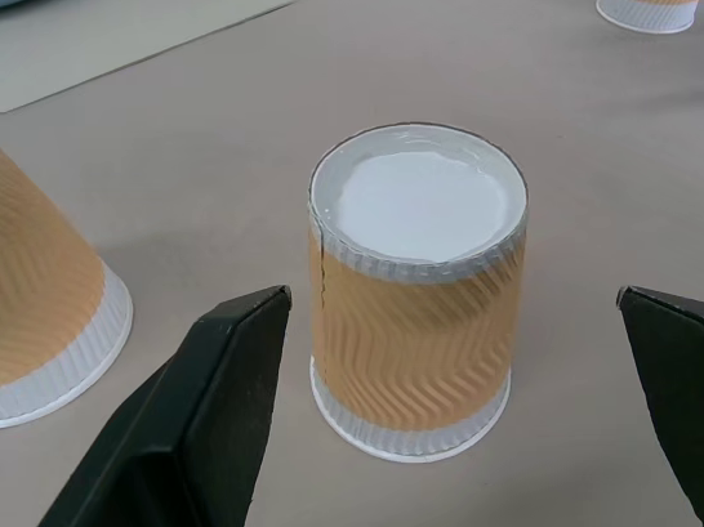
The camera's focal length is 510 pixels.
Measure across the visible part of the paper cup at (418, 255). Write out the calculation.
Real size ≈ 10.1 cm
Edge pixels: (418, 124), (418, 461)
Size in pixels = 461 - 124 = 337 px
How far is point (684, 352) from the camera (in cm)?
8.0
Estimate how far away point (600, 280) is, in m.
0.205
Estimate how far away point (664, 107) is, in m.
0.293
